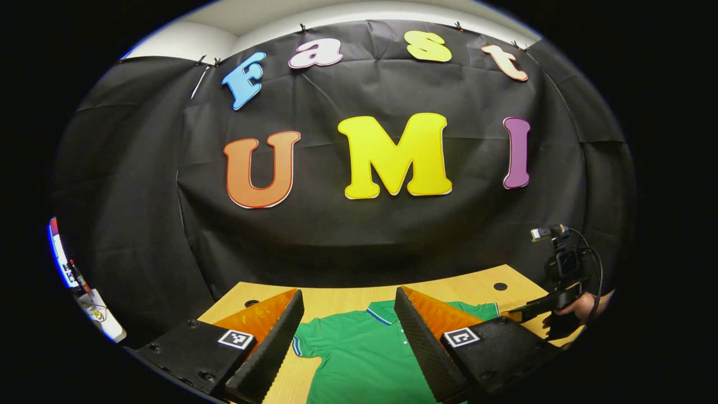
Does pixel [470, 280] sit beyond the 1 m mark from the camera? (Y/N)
N.

